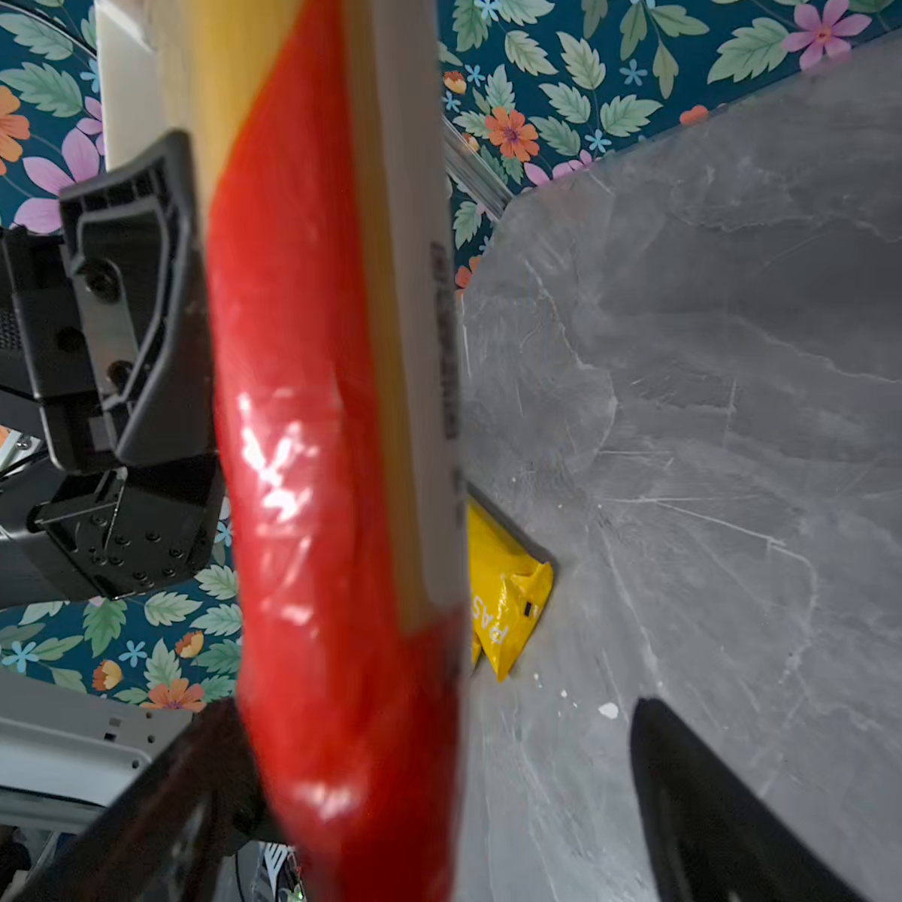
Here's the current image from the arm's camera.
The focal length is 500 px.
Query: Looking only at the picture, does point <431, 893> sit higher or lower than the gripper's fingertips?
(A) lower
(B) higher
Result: A
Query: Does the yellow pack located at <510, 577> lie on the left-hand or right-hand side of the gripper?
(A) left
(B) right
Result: B
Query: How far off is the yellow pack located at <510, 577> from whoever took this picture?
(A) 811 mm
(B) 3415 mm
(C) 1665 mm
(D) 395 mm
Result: D
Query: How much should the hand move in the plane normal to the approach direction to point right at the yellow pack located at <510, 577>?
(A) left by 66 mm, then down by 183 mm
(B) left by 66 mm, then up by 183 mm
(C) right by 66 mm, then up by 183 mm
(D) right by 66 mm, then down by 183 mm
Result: D
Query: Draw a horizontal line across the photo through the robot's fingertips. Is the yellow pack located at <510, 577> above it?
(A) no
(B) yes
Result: B
